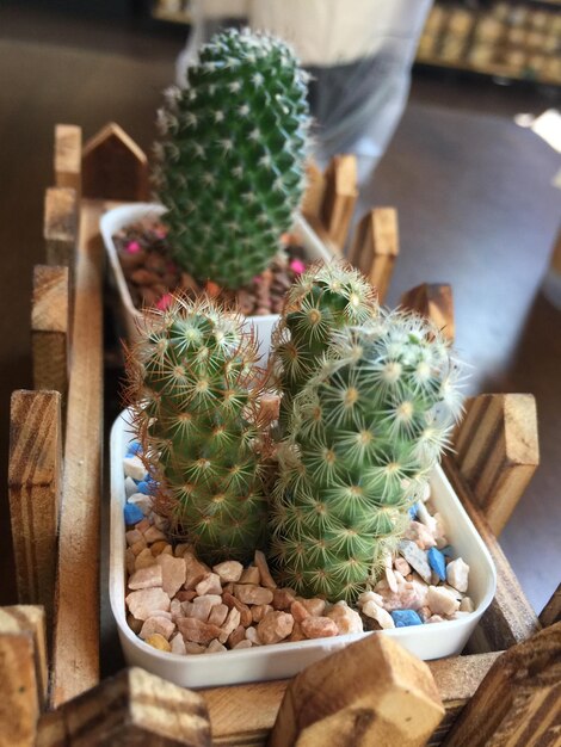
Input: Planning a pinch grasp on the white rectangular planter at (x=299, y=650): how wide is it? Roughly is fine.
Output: 6 centimeters.
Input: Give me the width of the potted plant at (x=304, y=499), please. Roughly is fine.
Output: 7 centimeters.
